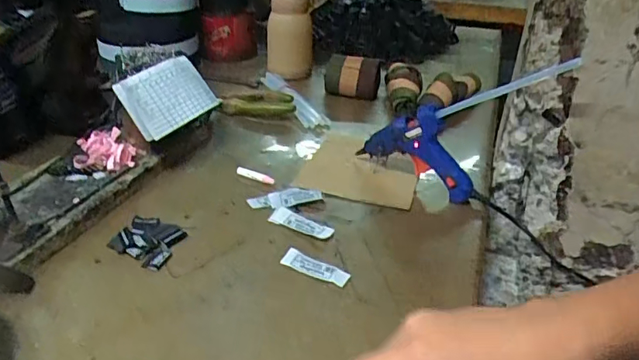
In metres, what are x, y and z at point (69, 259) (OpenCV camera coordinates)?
(-0.228, 0.073, 0.466)

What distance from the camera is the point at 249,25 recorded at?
91.5cm

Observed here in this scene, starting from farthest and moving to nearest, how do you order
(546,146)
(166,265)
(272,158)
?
1. (272,158)
2. (546,146)
3. (166,265)

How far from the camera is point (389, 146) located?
574 millimetres

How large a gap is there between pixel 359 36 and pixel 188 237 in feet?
2.239

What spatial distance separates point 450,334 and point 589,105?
296 mm

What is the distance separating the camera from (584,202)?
507mm

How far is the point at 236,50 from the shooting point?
3.158 ft

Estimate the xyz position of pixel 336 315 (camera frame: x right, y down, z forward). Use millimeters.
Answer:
(14, 110, 417)

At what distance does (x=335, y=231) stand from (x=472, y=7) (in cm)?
94.0

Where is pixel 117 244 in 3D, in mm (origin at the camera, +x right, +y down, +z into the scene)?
(-188, 60, 475)

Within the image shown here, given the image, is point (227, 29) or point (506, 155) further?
point (227, 29)

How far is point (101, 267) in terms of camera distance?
1.494 feet

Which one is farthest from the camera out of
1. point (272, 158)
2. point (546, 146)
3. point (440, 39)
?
point (440, 39)

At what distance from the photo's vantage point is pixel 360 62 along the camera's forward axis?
2.597 ft

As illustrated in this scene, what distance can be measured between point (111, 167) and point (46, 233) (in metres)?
0.120

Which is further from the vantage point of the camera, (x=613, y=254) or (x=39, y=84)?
(x=39, y=84)

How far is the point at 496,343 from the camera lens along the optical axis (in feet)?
0.887

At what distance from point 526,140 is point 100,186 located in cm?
45.2

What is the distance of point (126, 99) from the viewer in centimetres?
53.9

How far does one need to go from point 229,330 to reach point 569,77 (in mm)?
367

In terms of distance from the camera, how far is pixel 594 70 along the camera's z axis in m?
0.449

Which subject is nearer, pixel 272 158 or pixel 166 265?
pixel 166 265
